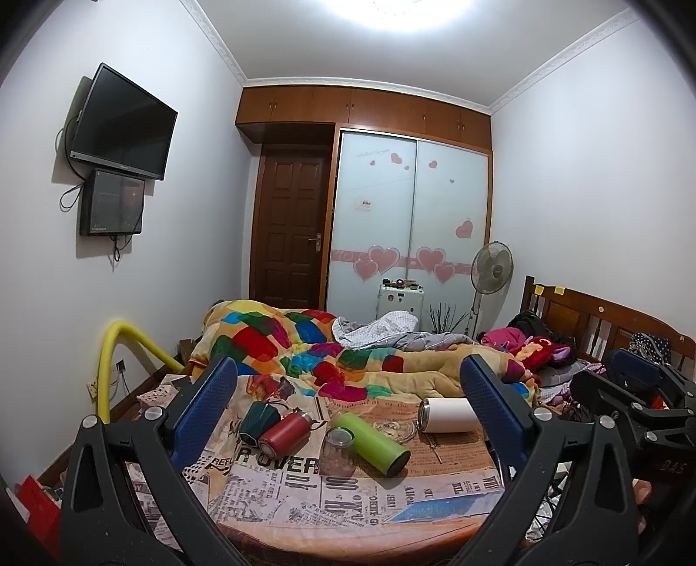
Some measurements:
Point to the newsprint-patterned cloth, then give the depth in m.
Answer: 305,483, 0.4 metres
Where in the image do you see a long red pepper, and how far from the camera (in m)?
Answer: I can't tell, because I don't see any long red pepper.
